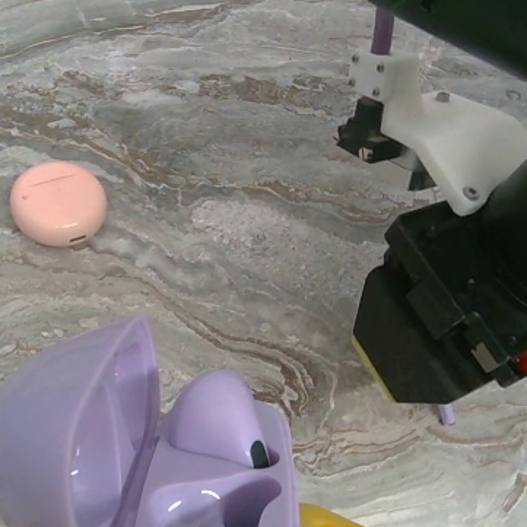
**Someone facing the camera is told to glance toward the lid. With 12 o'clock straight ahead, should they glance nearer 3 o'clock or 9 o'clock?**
3 o'clock

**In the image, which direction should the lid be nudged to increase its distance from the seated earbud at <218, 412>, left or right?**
Left

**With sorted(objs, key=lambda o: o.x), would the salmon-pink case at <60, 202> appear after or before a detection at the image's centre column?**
Before

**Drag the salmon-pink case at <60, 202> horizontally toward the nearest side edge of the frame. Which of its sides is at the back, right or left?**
Right

